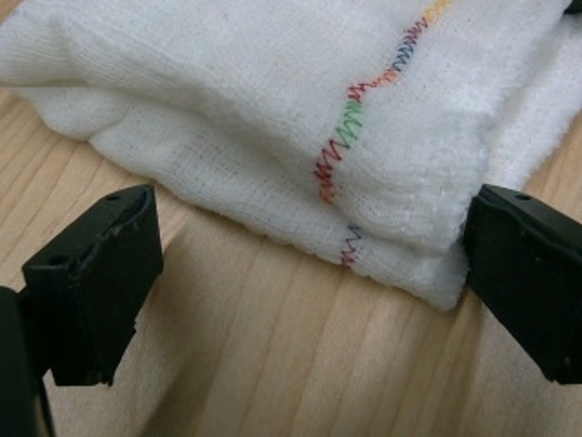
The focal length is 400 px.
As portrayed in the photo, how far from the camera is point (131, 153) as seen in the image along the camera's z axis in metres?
0.108

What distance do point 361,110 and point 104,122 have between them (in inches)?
2.74

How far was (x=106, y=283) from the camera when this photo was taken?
67 millimetres

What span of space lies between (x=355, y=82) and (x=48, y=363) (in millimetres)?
82

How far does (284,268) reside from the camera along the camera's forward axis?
102 mm

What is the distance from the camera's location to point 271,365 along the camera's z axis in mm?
93

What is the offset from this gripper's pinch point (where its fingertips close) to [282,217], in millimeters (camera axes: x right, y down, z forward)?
(-10, -2, -12)

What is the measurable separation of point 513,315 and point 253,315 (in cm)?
5.6

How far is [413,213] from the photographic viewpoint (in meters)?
0.085

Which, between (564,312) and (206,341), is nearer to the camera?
(564,312)

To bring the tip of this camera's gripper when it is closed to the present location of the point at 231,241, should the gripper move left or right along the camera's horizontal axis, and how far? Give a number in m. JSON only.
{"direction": "left", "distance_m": 0.024}

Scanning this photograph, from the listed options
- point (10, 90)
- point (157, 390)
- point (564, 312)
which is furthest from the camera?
point (10, 90)

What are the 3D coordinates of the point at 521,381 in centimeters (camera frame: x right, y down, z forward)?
(5.4, 3.8, 9.3)

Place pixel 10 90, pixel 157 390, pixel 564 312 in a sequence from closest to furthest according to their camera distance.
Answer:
pixel 564 312, pixel 157 390, pixel 10 90

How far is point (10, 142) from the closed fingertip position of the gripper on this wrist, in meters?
0.095

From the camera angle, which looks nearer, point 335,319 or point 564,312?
point 564,312

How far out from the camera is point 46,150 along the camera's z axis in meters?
0.114

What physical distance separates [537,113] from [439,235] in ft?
0.199

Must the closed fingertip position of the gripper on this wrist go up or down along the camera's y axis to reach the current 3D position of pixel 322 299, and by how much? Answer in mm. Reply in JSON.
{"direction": "down", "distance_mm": 18}

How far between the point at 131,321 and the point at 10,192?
6.5cm

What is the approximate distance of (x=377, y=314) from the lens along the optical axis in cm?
9.8

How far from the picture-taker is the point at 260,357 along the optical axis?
0.093m

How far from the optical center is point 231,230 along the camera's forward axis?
0.347ft

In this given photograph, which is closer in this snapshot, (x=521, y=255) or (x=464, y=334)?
(x=521, y=255)

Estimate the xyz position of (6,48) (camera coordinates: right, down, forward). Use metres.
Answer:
(-0.072, -0.043, 0.098)

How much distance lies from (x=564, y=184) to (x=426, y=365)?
6.7 centimetres

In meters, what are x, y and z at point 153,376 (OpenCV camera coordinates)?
(-0.032, 0.037, 0.091)
